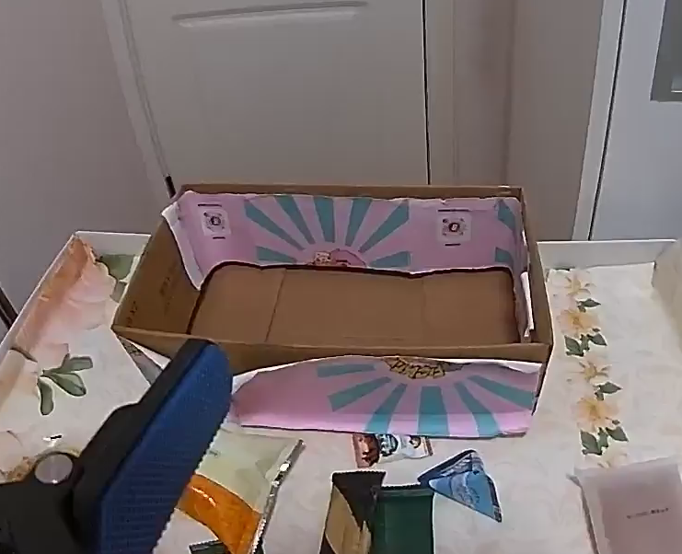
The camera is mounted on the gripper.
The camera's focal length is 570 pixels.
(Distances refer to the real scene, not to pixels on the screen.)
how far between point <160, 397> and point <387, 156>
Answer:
1350 millimetres
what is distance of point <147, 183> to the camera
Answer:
1563 millimetres
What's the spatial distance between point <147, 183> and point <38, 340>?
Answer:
1118 millimetres
